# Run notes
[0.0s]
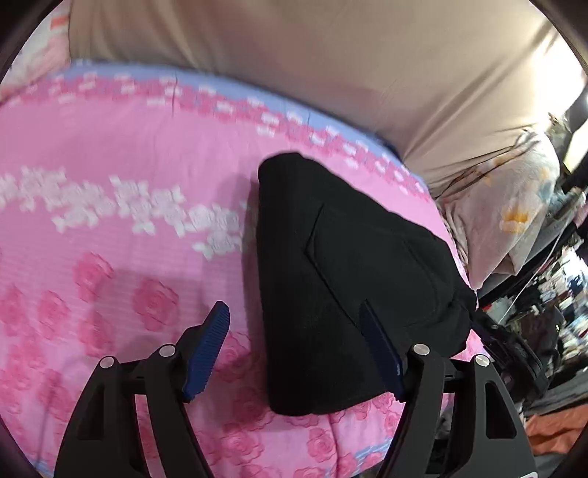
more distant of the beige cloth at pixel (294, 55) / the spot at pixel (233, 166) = the beige cloth at pixel (294, 55)
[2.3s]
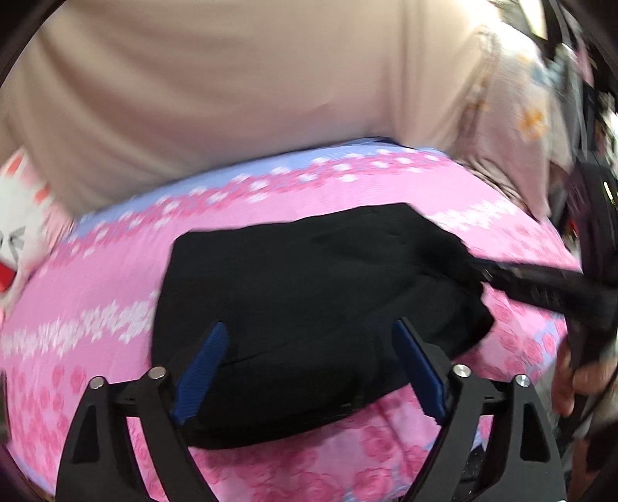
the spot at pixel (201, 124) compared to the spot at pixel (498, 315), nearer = the spot at pixel (498, 315)
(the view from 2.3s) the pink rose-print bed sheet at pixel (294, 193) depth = 0.44 m
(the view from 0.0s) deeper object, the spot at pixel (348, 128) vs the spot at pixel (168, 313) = the spot at pixel (348, 128)
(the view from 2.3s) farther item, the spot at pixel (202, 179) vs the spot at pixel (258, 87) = the spot at pixel (202, 179)
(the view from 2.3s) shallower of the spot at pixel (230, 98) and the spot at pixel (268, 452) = the spot at pixel (268, 452)
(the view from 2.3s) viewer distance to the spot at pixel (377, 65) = 0.43 m
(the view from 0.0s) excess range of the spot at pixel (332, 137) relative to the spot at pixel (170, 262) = 0.30 m
